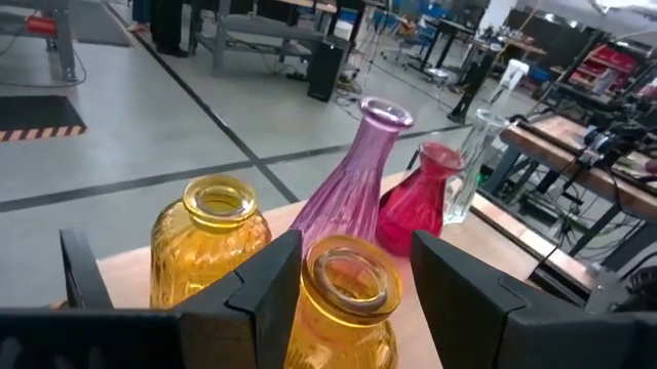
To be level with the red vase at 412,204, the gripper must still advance 7.0 in.
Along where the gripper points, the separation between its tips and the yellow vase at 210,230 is 1.6 in.
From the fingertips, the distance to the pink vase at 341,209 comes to 4.4 in.
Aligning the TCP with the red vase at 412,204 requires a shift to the right.
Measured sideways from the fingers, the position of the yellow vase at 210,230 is 2.6 in to the left.
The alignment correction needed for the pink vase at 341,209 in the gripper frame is 0.1 in to the left and 1.3 in down.
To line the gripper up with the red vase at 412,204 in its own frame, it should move 2.4 in to the right and 2.4 in down.
